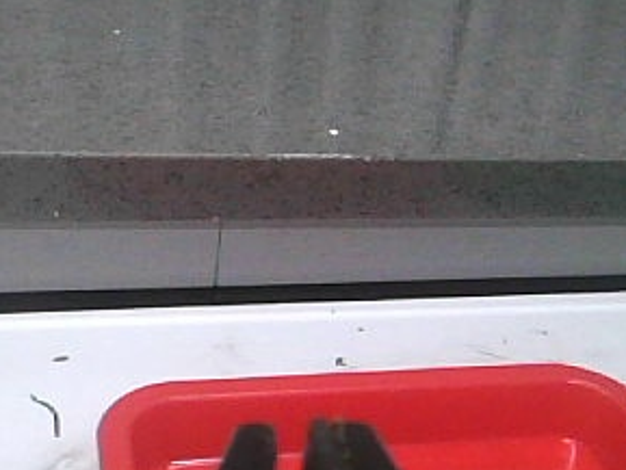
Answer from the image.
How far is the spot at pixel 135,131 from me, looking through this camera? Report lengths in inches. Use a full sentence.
From the lens, the spot at pixel 135,131 is about 22.7 in away.
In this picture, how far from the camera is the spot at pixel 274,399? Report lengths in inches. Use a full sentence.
The distance from the camera to the spot at pixel 274,399 is 19.3 in.
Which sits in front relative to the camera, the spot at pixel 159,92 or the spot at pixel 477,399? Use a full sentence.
Of the spot at pixel 159,92 and the spot at pixel 477,399, the shallower in depth is the spot at pixel 477,399.
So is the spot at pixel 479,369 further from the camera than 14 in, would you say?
Yes
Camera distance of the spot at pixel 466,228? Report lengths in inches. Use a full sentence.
The spot at pixel 466,228 appears at a camera distance of 24.9 in.
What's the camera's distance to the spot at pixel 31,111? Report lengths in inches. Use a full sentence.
The estimated depth of the spot at pixel 31,111 from the camera is 23.0 in.
